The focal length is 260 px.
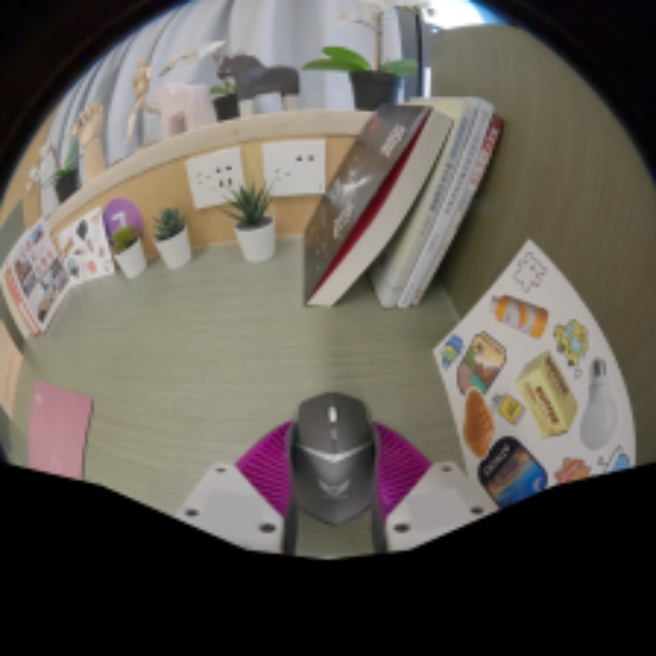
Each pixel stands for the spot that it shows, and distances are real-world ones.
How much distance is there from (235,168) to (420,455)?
0.394 m

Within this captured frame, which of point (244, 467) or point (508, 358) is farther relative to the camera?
point (508, 358)

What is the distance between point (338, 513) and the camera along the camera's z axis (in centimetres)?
11.3

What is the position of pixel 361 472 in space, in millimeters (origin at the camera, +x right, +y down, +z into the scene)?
(18, 79, 122)

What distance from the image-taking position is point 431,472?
0.089 meters

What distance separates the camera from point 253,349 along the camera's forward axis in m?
0.253

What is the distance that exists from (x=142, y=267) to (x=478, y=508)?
1.710 feet

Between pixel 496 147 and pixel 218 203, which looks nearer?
pixel 496 147

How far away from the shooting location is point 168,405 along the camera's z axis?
0.207 metres

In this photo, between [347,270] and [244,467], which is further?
[347,270]

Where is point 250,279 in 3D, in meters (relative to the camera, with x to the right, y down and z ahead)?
(-0.105, -0.064, 0.330)

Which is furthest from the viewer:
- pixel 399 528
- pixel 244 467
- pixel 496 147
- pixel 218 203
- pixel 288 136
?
pixel 218 203

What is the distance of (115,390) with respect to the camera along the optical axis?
21.0cm

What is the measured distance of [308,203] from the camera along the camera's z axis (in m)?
0.365

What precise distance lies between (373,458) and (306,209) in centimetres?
36.1

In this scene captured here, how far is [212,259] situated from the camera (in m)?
0.369

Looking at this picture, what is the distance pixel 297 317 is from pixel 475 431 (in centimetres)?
21.4

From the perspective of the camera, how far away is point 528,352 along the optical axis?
0.467 feet

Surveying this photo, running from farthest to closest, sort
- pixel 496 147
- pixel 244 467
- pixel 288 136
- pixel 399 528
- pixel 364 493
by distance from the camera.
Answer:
pixel 288 136, pixel 496 147, pixel 364 493, pixel 244 467, pixel 399 528

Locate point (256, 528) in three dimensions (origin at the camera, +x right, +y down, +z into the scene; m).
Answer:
(-0.023, 0.065, 0.060)

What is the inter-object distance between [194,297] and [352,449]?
0.945 ft

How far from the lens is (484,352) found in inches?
7.25

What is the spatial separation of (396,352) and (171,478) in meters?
0.247
